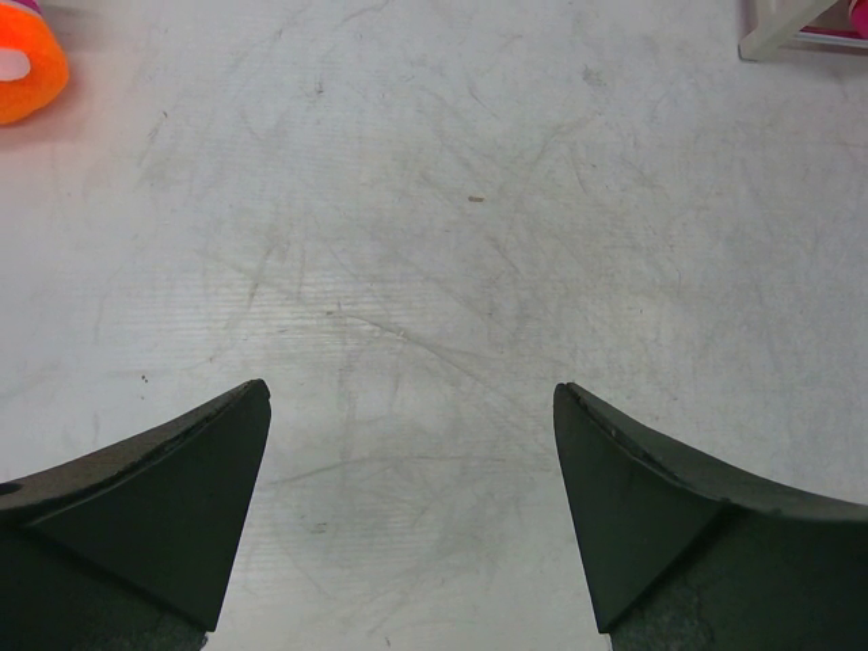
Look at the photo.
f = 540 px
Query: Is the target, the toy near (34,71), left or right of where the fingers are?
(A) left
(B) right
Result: A
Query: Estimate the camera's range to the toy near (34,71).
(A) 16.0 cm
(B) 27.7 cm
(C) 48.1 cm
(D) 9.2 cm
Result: B
